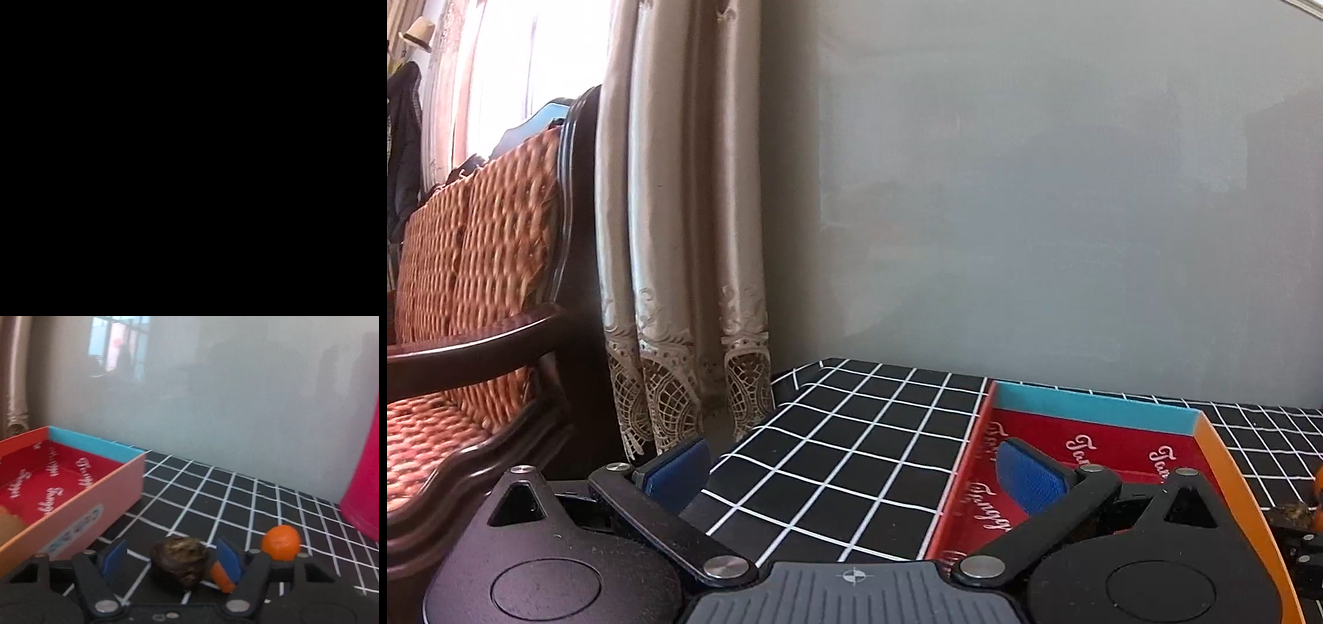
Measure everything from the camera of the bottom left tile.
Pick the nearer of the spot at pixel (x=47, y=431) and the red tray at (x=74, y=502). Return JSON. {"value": "red tray at (x=74, y=502)"}
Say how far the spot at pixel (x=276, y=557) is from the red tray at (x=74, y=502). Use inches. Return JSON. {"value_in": 7.0}
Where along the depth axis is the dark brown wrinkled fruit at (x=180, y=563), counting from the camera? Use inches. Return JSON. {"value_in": 6.0}
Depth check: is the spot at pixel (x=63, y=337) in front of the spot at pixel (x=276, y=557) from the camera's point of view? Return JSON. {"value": false}
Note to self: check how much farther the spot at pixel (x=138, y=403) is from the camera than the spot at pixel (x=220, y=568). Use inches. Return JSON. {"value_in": 11.4}
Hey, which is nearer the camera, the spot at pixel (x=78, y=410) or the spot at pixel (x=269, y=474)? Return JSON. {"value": "spot at pixel (x=269, y=474)"}
